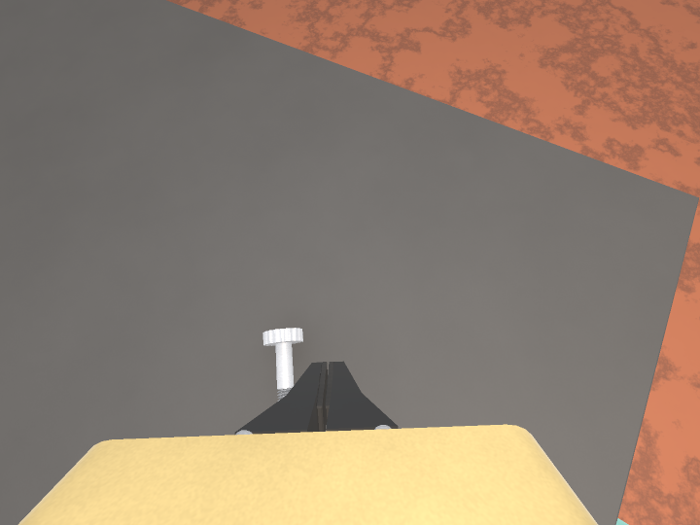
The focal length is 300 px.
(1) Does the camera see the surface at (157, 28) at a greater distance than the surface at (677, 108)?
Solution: no
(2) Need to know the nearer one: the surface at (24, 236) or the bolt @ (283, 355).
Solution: the bolt @ (283, 355)
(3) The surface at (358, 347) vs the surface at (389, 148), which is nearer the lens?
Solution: the surface at (358, 347)
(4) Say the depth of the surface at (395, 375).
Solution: 0.150 m
